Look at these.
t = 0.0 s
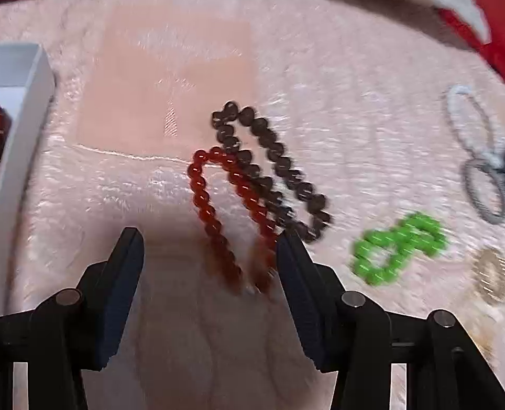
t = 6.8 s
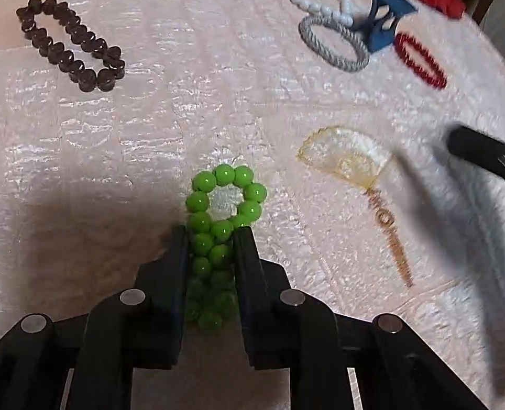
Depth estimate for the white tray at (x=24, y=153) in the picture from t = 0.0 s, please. around 12 cm
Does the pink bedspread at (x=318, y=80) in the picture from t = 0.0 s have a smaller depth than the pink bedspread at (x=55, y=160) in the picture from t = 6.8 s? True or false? false
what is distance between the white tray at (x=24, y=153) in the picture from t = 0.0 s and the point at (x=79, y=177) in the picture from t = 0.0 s around 3 cm
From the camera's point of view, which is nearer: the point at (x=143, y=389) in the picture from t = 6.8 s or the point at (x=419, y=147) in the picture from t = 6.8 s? the point at (x=143, y=389) in the picture from t = 6.8 s
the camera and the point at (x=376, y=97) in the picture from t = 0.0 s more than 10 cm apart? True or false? true
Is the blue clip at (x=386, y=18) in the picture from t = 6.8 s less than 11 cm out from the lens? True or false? false
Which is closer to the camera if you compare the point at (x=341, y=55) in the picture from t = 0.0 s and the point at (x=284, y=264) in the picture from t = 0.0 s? the point at (x=284, y=264) in the picture from t = 0.0 s
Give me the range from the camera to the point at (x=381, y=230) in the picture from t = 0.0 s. around 17 cm
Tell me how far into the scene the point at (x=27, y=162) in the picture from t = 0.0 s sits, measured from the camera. around 13 cm
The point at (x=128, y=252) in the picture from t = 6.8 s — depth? around 12 cm
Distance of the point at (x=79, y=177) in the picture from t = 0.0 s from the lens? around 14 cm
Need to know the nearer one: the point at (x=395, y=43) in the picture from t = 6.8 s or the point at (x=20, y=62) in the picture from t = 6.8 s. the point at (x=20, y=62) in the picture from t = 6.8 s
